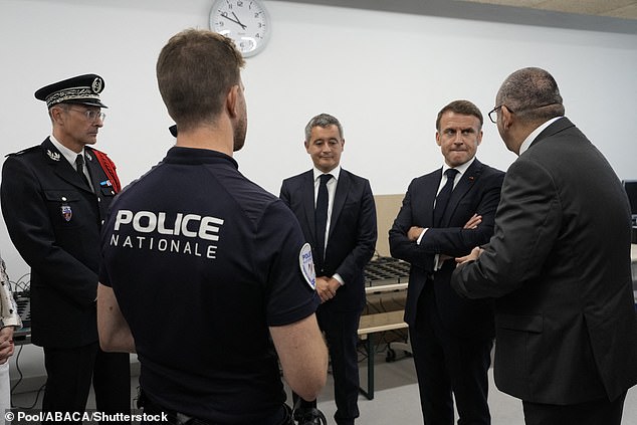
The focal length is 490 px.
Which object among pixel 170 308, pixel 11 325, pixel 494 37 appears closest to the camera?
pixel 170 308

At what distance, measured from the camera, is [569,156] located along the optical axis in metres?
1.51

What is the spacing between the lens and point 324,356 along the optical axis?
3.37 feet

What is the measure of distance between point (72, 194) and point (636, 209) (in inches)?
184

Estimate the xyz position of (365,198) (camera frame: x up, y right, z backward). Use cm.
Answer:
(8, 25, -266)

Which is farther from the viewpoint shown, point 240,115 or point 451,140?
point 451,140

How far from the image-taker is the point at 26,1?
316 cm

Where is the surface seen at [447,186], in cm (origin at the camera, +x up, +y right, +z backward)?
(12, 59, -225)

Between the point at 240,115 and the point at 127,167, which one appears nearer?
the point at 240,115

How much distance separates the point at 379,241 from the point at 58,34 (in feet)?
9.16

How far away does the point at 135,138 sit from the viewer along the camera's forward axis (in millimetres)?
3520

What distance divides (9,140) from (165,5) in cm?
139

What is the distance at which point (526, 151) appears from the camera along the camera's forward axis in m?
1.57

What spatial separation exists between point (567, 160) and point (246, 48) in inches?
111

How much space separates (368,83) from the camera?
13.8 ft

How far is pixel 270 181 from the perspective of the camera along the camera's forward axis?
12.9 feet

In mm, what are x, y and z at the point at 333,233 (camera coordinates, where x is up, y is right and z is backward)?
(-110, 76, -2586)

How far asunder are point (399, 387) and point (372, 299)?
61 cm

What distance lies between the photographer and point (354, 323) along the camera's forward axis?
2623 millimetres

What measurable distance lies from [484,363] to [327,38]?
9.42 feet

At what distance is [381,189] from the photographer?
4297 mm

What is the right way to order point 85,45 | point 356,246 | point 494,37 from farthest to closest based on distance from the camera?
point 494,37 → point 85,45 → point 356,246

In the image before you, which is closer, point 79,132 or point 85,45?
point 79,132
